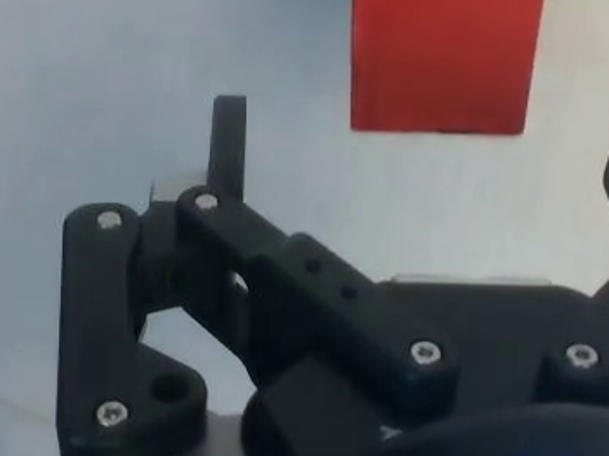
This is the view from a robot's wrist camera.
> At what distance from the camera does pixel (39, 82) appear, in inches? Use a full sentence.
In this image, the depth of pixel (39, 82) is roughly 16.6 in.
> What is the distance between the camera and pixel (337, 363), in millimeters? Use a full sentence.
In camera coordinates, pixel (337, 363) has a depth of 146 mm.
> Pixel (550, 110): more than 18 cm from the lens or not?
Yes.
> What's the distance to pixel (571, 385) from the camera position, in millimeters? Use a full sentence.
Relative to the camera, pixel (571, 385) sits at a depth of 132 mm.
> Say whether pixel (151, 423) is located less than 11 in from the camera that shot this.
Yes.
